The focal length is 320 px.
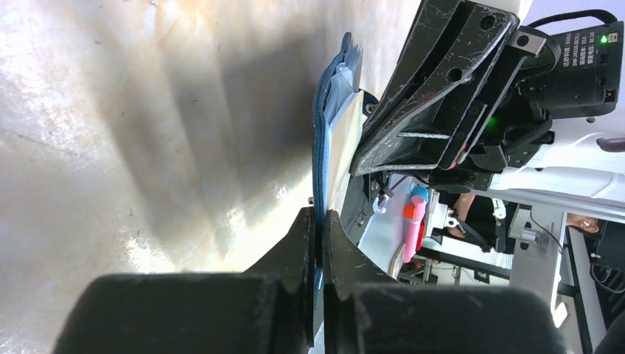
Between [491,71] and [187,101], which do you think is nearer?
[187,101]

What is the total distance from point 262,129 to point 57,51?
0.352ft

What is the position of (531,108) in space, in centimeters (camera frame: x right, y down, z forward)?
(17.2, -5.5, 25.4)

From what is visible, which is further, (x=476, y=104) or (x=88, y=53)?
(x=476, y=104)

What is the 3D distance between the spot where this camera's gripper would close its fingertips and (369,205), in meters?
0.31

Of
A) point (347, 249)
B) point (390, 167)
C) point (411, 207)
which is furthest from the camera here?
point (411, 207)

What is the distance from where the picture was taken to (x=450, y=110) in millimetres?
207

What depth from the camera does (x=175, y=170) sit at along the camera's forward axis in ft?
0.44

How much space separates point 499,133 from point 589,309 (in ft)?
16.75

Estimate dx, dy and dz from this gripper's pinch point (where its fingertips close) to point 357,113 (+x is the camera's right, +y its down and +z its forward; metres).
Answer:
(0.021, -0.053, 0.020)

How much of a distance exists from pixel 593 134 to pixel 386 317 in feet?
1.15

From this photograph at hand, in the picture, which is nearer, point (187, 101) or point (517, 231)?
point (187, 101)

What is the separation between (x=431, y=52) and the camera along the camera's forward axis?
19.1 centimetres

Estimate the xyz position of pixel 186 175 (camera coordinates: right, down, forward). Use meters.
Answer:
(-0.059, -0.001, 0.141)

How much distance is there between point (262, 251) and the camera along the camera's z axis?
0.22 metres

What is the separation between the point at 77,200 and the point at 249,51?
0.343ft

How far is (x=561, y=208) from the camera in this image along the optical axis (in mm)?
707

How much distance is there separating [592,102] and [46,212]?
0.31m

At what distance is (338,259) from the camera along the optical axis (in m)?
0.09

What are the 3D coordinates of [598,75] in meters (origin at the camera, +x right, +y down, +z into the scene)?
(0.191, -0.069, 0.214)

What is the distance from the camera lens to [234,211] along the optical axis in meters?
0.18

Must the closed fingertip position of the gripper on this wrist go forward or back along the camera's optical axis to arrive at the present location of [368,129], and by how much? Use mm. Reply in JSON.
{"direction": "forward", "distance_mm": 34}

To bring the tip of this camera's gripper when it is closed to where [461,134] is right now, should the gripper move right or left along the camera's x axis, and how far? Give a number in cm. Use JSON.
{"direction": "right", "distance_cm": 9.5}

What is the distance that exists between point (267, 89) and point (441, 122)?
11.6 cm

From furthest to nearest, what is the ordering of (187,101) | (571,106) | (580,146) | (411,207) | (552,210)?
(552,210) > (411,207) > (580,146) > (571,106) > (187,101)

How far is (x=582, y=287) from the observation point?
13.420 feet

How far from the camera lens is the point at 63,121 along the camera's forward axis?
0.306ft
